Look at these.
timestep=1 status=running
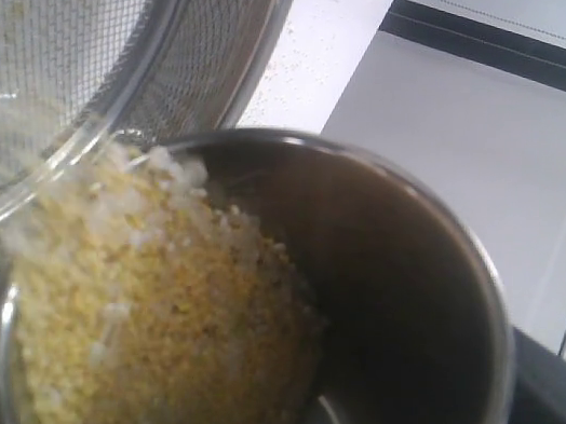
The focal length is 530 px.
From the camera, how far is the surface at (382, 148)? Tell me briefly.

Close to 967 millimetres.

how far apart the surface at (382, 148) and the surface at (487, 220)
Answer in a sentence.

That's roughly 215 millimetres.

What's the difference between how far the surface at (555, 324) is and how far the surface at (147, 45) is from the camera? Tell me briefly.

688 millimetres.

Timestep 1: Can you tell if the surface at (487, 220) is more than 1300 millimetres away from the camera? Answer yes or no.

No.

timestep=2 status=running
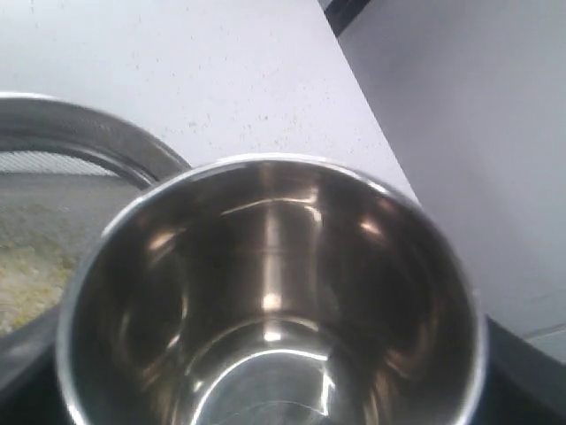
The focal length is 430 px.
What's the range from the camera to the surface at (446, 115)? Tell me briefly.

Around 933 millimetres.

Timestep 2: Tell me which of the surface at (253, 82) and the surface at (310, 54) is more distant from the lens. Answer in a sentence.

It would be the surface at (310, 54).

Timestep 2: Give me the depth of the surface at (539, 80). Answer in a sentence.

It's about 802 millimetres away.

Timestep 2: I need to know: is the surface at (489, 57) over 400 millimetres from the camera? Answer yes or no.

Yes.

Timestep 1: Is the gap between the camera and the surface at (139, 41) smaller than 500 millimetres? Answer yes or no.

Yes.

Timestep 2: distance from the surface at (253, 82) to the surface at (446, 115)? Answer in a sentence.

It's about 566 millimetres.

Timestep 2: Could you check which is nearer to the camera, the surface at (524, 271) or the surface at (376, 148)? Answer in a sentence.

I'd say the surface at (376, 148).

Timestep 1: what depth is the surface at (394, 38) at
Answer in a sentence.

I'd estimate 976 millimetres.

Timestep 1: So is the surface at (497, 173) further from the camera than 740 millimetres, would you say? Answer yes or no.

Yes.

